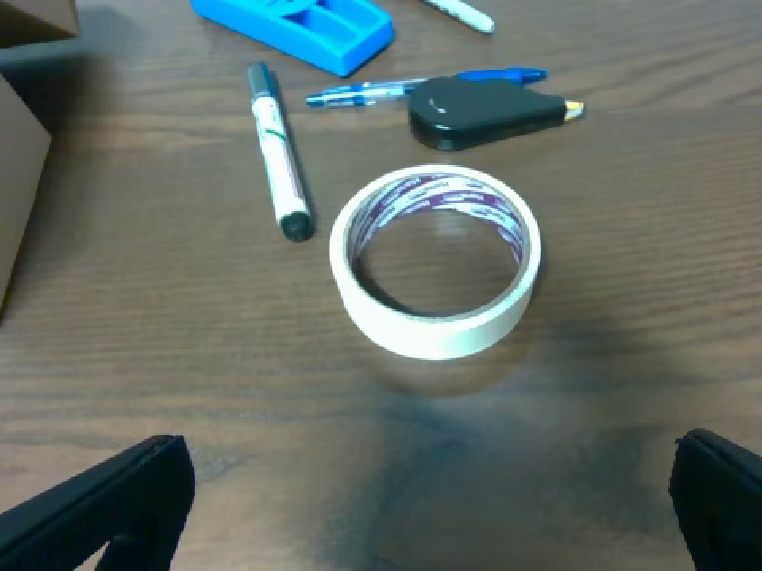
(1) Which direction, left or right, aligns the end effector with the blue pen? Format: JSON
Solution: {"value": "left"}
(2) wrist cam says up or down from the gripper's centerline for the blue pen? Format: JSON
Solution: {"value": "up"}
(3) After going 7 inches forward, am I still short of the blue pen? Format: JSON
Solution: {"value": true}
